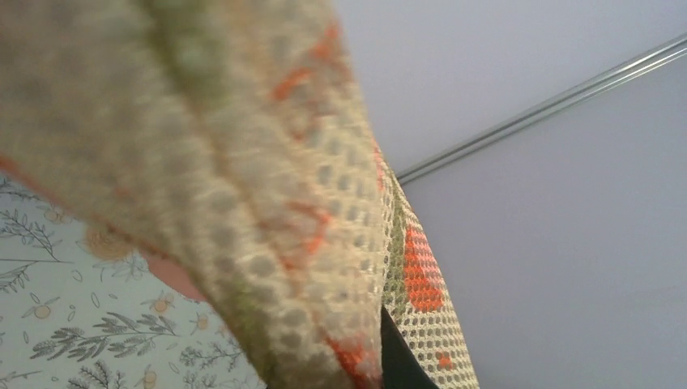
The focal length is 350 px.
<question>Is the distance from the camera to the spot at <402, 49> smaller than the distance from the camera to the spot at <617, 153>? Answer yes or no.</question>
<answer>Yes</answer>
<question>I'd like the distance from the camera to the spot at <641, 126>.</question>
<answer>~66.7 centimeters</answer>
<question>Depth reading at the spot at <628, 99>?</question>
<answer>~69.1 centimeters</answer>
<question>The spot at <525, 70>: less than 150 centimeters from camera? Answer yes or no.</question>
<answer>Yes</answer>
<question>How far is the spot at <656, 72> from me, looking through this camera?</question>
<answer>~67.4 centimeters</answer>
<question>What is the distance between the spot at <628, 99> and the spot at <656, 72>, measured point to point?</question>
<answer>~6.5 centimeters</answer>
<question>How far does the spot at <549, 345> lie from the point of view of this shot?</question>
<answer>~66.8 centimeters</answer>
